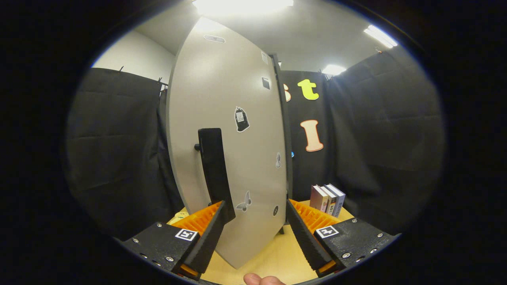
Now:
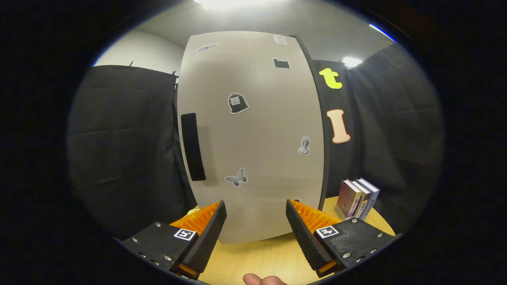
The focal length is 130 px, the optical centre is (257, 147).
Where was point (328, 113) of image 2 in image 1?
[302, 124]
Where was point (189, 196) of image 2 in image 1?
[174, 200]
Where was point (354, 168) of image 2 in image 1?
[327, 173]
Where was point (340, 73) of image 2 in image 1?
[318, 84]
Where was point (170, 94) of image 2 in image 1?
[155, 102]
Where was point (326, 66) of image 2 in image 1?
[306, 77]
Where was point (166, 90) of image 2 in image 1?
[153, 97]
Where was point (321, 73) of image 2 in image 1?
[299, 84]
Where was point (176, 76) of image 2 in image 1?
[162, 84]
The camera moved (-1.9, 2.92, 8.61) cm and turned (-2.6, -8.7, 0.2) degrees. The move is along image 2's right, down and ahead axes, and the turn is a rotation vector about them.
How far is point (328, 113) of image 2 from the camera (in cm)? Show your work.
Match in image 1: (302, 124)
Lens distortion: too large to triangulate
Estimated depth ≈ 92.9 cm
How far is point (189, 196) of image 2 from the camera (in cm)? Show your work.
Match in image 1: (174, 200)
Lens distortion: too large to triangulate
Estimated depth ≈ 92.6 cm
